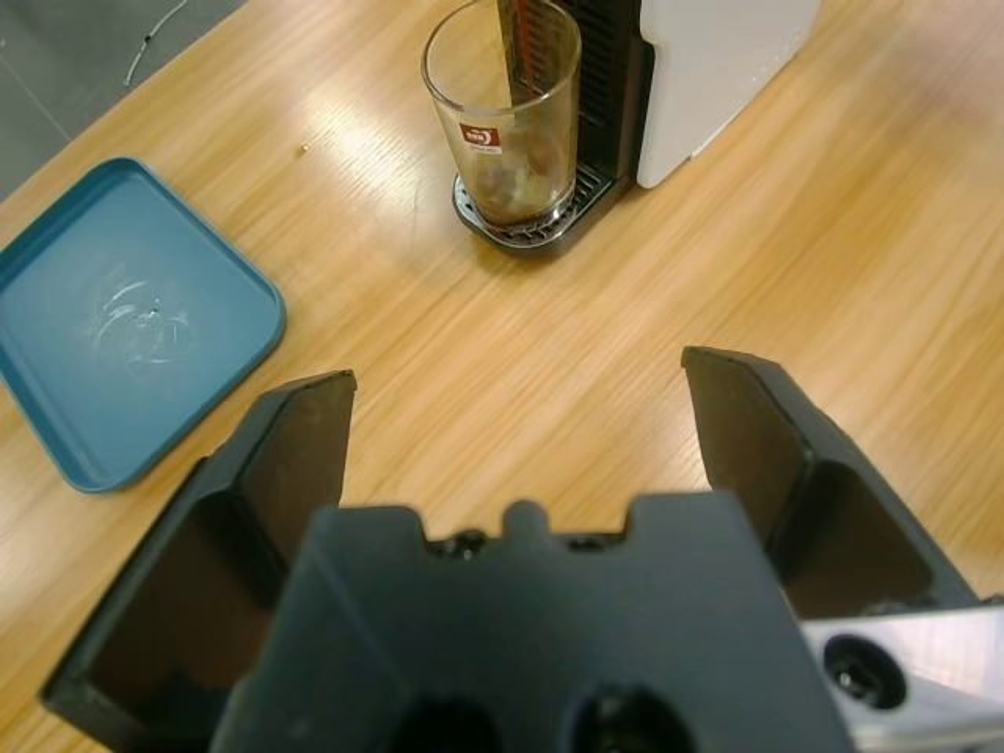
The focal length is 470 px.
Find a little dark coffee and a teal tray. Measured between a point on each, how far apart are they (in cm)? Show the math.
Little dark coffee: pixel (509, 190), depth ~ 24.0 cm
Teal tray: pixel (127, 312), depth ~ 31.8 cm
Offset in the image plane ~ 26.7 cm
Depth offset = 31.8 - 24.0 = 7.8 cm
Distance = sqrt(offset in the image plane**2 + depth offset**2) = sqrt(26.7**2 + 7.8**2) = 27.8 cm
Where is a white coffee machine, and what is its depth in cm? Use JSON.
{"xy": [714, 54], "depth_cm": 23.7}
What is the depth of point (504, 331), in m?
0.283
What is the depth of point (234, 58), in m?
0.386
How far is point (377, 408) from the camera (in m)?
0.277
